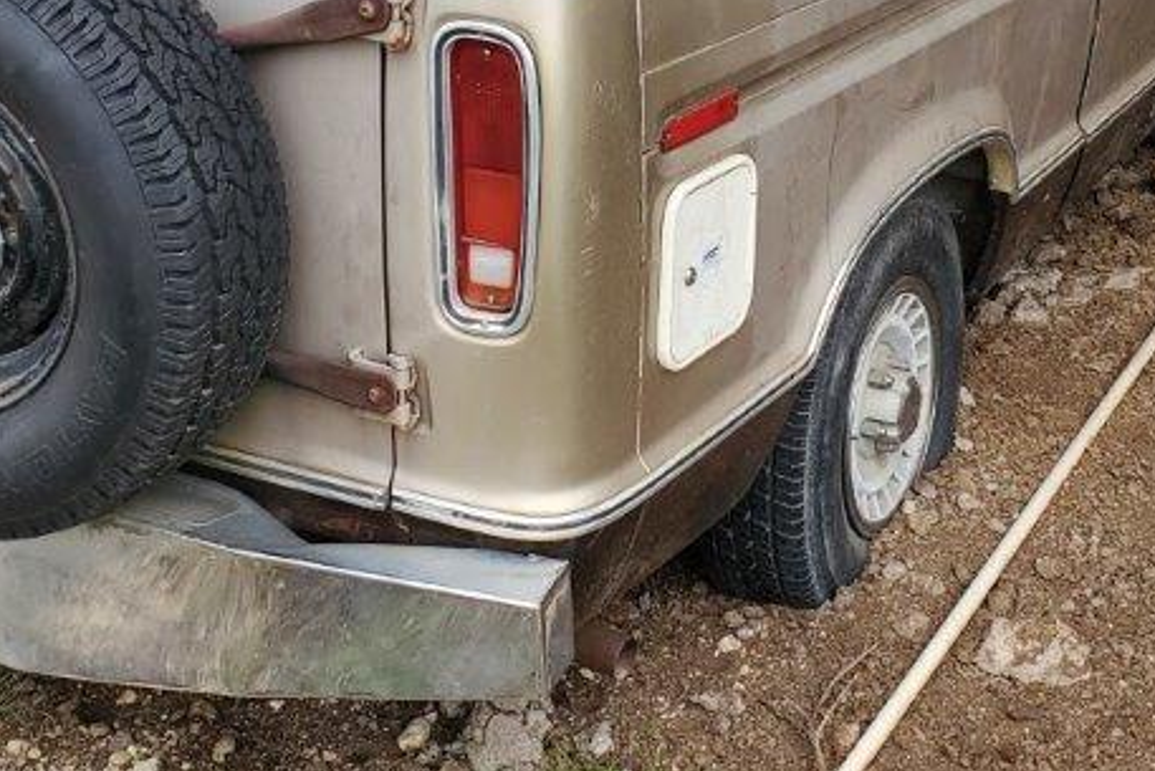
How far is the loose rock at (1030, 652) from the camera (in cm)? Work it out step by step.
Endpoints: (976, 649), (1088, 660)
Actual size ≈ 19.5 cm
Apparent size = √((1088 - 976)² + (660 - 649)²) = 113 px
Focal length ≈ 1990 px
Distance from the camera = focal length · actual size / apparent size = 1990 · 19.5 / 113 = 343.4 cm
